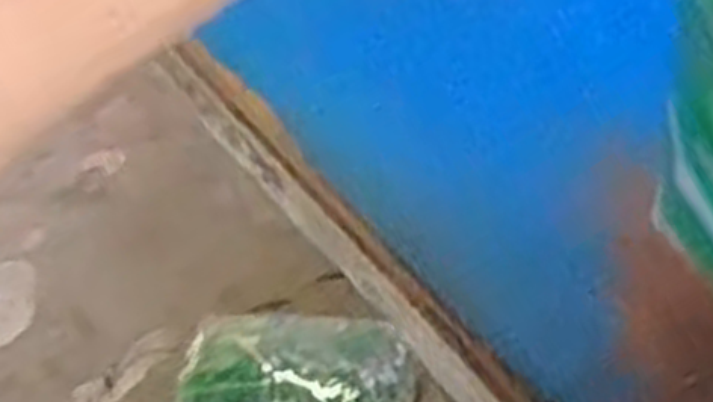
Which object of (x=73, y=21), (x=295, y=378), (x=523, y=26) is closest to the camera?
(x=73, y=21)

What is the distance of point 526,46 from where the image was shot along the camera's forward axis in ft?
2.625

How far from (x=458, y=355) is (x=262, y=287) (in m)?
0.952

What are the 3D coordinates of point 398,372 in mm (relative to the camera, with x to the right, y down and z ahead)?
(49, 199, 1323)

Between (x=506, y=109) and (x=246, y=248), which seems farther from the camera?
(x=246, y=248)

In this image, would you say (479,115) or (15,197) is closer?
(479,115)

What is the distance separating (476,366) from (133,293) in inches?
40.56

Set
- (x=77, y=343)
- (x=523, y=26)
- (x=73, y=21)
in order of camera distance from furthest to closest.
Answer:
(x=77, y=343)
(x=523, y=26)
(x=73, y=21)

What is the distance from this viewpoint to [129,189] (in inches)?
64.00

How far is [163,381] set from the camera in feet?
4.623

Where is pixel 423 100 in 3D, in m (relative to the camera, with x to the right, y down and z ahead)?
(0.050, -0.074, 0.836)

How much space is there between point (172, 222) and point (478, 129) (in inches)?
32.64

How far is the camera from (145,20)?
358mm

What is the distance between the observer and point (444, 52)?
821 millimetres

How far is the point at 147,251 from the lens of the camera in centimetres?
154.3

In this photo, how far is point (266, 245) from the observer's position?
59.06 inches

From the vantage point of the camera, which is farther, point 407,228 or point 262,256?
point 262,256

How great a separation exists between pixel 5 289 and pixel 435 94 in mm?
883

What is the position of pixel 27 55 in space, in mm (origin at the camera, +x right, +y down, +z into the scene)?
(-97, -43, 354)

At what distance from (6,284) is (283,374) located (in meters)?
0.434

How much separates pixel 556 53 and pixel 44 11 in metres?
0.510

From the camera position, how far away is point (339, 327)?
4.508 feet

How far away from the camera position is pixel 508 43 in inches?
31.72
